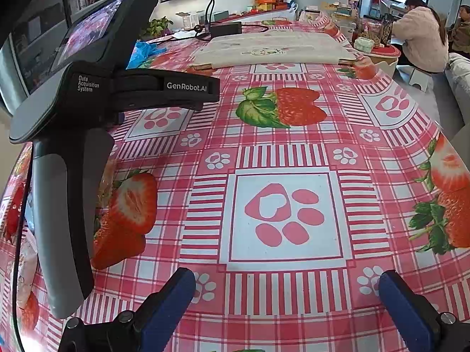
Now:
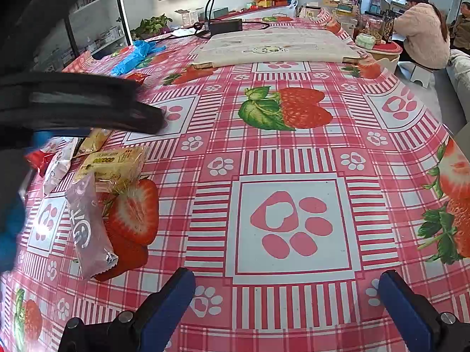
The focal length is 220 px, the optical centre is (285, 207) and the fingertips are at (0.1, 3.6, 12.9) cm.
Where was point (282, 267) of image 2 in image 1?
[275, 255]
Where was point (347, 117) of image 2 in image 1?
[341, 115]
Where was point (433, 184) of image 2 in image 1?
[425, 178]
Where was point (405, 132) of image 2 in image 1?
[397, 129]
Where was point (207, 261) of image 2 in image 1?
[203, 248]
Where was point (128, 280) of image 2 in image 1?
[125, 268]
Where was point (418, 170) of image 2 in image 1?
[410, 165]
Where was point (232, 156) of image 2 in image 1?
[229, 151]
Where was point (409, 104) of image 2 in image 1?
[402, 103]
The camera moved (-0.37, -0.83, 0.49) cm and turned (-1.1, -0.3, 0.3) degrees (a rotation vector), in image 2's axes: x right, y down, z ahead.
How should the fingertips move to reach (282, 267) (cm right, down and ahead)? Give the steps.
Same point in image 1: (275, 255)
Lens distortion: too large to triangulate
Estimated depth ≈ 11.6 cm
Right of the camera = (x - centre x) · depth / focal length = (282 - 285) · 11.6 / 220 = -0.2 cm
Down from the camera = (y - centre y) · depth / focal length = (267 - 207) · 11.6 / 220 = 3.2 cm
From the fingertips = (right, down, depth) - fingertips = (-0.2, 3.2, 11.6) - (0.1, 3.6, 12.9) = (-0.3, -0.4, -1.3) cm
Would the fingertips close on that exact spot? yes
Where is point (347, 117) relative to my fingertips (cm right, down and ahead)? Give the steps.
Same point in image 1: (341, 115)
Lens distortion: too large to triangulate
Estimated depth ≈ 18.5 cm
Right of the camera ≈ 5.7 cm
Down from the camera ≈ -8.3 cm
From the fingertips = (right, down, depth) - fingertips = (5.7, -8.3, 18.5) - (0.1, 3.6, 12.9) = (5.6, -11.9, 5.6) cm
Would the fingertips close on that exact spot? no
